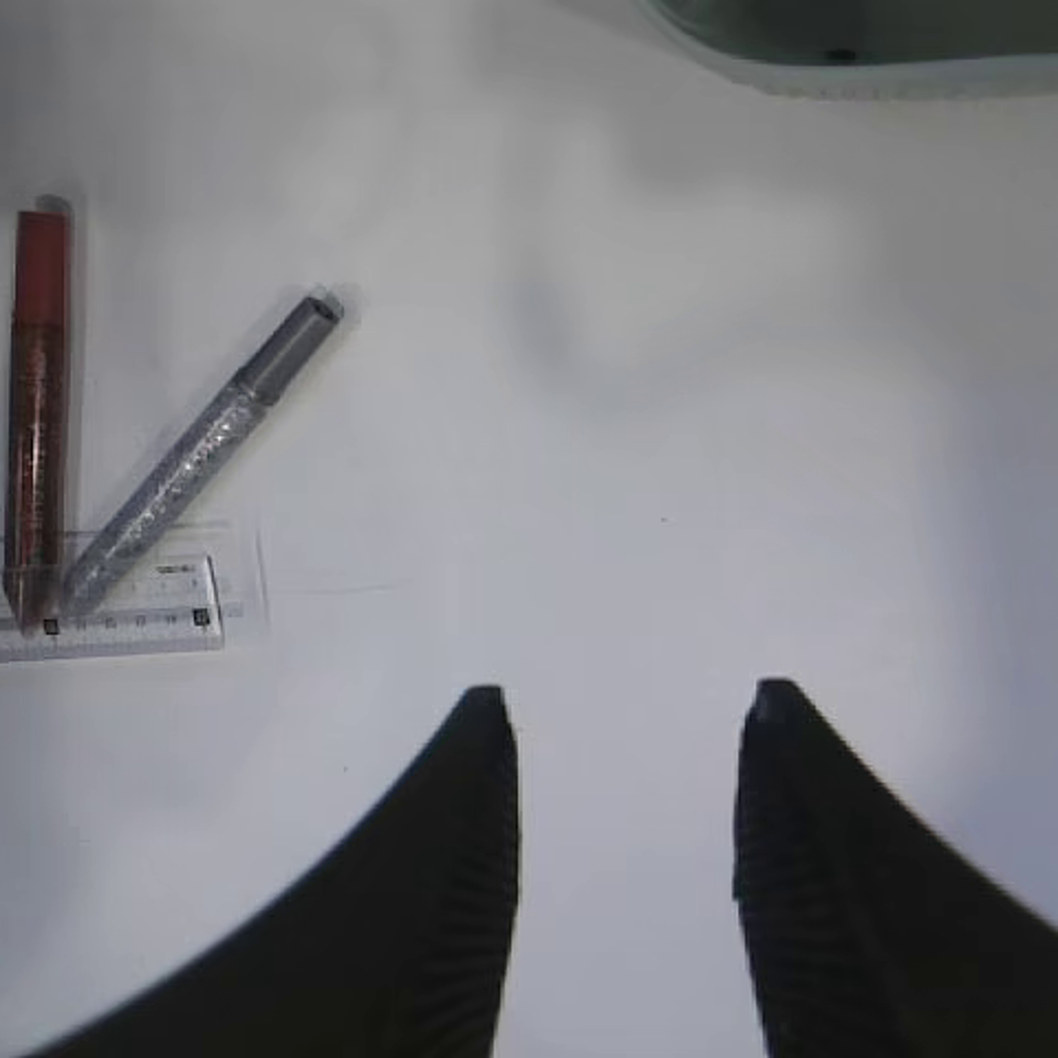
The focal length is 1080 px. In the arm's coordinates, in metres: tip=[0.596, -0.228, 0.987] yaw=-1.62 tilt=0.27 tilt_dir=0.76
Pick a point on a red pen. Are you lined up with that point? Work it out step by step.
Red pen: pixel (38, 397)
Going straight down, the gripper lands at: (740, 419)
Gap right in the picture ≈ -0.209 m
Gap up in the picture ≈ 0.002 m
Picture right, in the arm's axes = (cos(yaw), sin(yaw)) = (cos(-1.62), sin(-1.62)) = (-0.049, -0.999)
Picture up, in the arm's axes = (-sin(yaw), cos(yaw)) = (0.999, -0.049)
Move = gap right * picture right + gap up * picture up = -0.209 * (-0.049, -0.999) + 0.002 * (0.999, -0.049) = (0.012, 0.209) m
Target = tip + move = (0.596, -0.228) + (0.012, 0.209) = (0.608, -0.019) m
Distance to move = sqrt(0.012^2 + 0.209^2) = 0.209 m
Lined up (within 0.02 m)? 0.209 >= 0.02, so no
